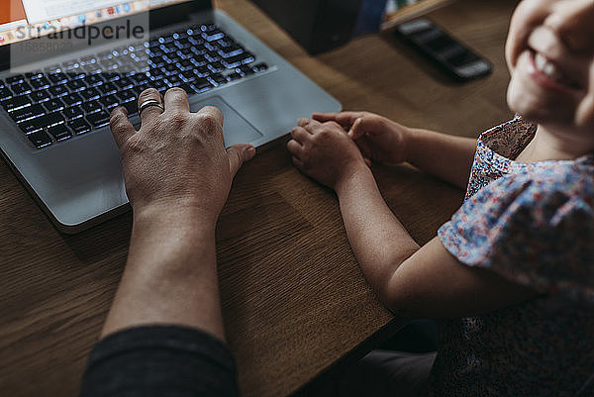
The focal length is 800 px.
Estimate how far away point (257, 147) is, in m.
0.682
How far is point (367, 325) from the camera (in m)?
0.579
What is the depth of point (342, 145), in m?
0.680
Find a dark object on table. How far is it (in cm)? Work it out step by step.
Pixel: (444, 49)
Opposite edges: (401, 24), (485, 75)
Apparent size = sqrt((485 - 401)^2 + (75 - 24)^2) = 98 px
True size ≈ 10.5 cm
Distance = focal length * true size / apparent size = 800 * 10.5 / 98 = 85.7 cm
